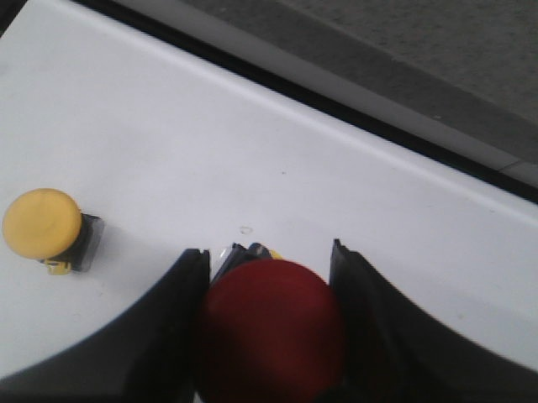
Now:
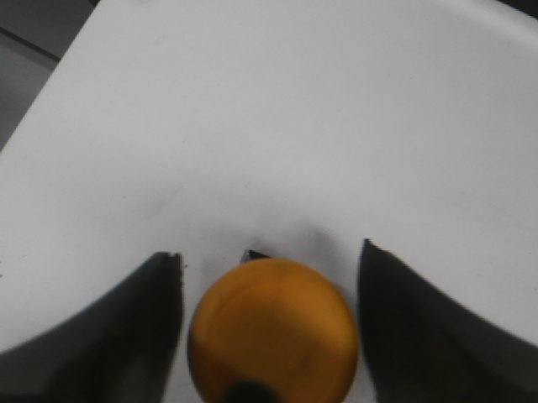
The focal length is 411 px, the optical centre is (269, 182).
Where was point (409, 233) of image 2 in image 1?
[160, 199]
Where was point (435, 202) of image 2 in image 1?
[176, 181]
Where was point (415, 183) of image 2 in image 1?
[164, 171]
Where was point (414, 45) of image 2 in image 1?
[165, 95]
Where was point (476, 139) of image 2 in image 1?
[200, 145]
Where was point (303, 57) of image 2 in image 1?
[97, 103]
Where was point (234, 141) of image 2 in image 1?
[52, 153]
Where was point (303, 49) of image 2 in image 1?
[97, 98]
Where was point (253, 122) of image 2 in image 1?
[64, 142]
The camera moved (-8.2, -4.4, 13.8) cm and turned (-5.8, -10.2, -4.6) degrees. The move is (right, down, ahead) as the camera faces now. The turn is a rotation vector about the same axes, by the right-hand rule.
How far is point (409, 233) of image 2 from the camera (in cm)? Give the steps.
In image 1: (160, 199)
Lens distortion: small
Corrected for the turn = (160, 199) rotated by (5.8, 10.2, 4.6) degrees = (236, 152)
Parallax in x = 236 - 409 = -173 px
Pixels from centre = 236 - 269 = -33 px
Depth = (focal length · move right - pixels from centre · move ahead) / parallax = (411 · (-8.2) - (-33) · 13.8) / (-173) = (-3370.2 - (-455.4)) / (-173) = -2914.8 / (-173) = 16.8 cm
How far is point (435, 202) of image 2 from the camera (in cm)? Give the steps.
In image 1: (176, 181)
Lens distortion: small
Corrected for the turn = (176, 181) rotated by (5.8, 10.2, 4.6) degrees = (252, 135)
Parallax in x = 252 - 435 = -183 px
Pixels from centre = 252 - 269 = -17 px
Depth = (focal length · move right - pixels from centre · move ahead) / parallax = (411 · (-8.2) - (-17) · 13.8) / (-183) = (-3370.2 - (-234.6)) / (-183) = -3135.6 / (-183) = 17.1 cm
